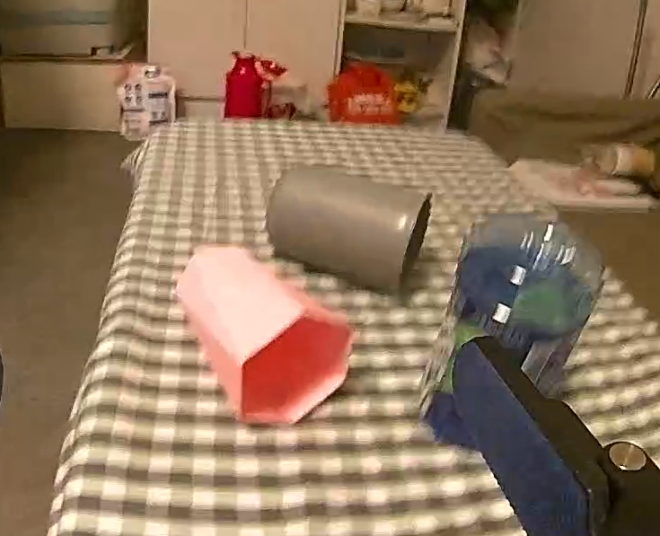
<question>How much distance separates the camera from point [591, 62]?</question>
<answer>1635 millimetres</answer>
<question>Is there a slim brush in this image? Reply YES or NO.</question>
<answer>NO</answer>
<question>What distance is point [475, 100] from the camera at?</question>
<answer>1153 millimetres</answer>
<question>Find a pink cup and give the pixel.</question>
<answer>[264, 338]</answer>
